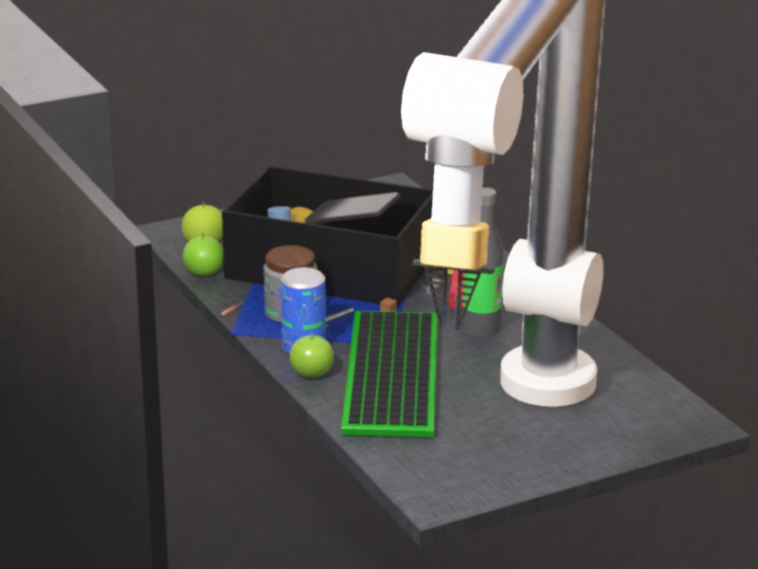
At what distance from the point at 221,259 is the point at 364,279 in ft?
0.819

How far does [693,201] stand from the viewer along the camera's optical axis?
510.3 centimetres

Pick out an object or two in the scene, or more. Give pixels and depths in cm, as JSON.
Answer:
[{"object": "bottle", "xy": [488, 285], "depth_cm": 299.2}, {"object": "keyboard", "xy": [391, 375], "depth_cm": 288.7}]

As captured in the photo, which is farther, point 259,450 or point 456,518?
point 259,450

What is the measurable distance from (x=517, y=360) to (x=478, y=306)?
15.2 cm

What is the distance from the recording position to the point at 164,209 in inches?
198.50

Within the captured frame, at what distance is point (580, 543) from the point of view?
3692mm

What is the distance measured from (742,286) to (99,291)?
2.626 m

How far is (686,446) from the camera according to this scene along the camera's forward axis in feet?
8.998

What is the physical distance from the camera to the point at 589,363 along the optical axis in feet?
9.456

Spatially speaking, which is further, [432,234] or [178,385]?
[178,385]

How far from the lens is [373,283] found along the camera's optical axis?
310.8cm

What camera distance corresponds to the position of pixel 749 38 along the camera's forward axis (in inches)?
245.65

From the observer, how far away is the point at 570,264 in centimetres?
276.9

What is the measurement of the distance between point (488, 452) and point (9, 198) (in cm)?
74.2

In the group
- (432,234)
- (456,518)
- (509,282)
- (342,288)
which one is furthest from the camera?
(342,288)

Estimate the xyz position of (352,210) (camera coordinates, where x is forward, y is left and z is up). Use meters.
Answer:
(3.162, 0.042, 0.120)

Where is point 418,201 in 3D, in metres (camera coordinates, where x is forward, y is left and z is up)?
(3.242, -0.065, 0.137)
